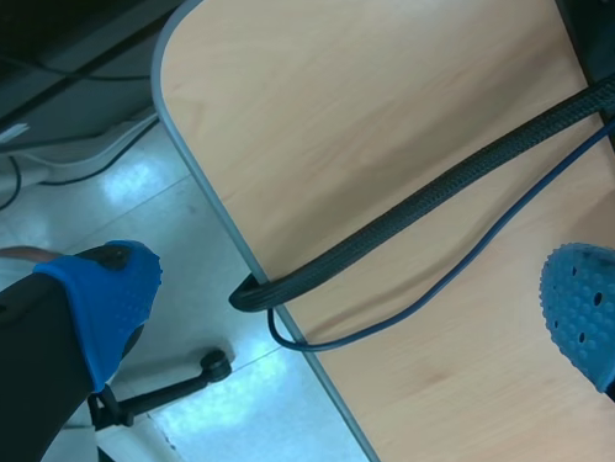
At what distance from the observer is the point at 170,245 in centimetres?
113.7

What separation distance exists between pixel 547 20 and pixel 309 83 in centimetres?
14.7

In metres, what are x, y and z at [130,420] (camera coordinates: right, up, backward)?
(-0.318, -0.340, -0.853)

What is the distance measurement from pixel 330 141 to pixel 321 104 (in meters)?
0.024

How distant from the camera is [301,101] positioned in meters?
0.305

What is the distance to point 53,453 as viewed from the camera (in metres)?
0.610

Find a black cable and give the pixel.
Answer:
(462,185)

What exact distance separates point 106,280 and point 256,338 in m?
1.110

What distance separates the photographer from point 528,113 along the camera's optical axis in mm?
305

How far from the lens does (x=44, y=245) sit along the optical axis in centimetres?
115.2

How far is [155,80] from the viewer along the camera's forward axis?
30.3cm

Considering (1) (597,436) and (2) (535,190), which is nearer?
(2) (535,190)

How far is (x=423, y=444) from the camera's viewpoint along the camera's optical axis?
1.185 feet

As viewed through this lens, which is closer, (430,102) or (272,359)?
(430,102)

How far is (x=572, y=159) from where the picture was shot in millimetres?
305

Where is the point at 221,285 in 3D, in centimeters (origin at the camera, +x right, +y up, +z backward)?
(-20.5, -13.0, -115.3)

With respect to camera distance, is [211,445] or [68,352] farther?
[211,445]
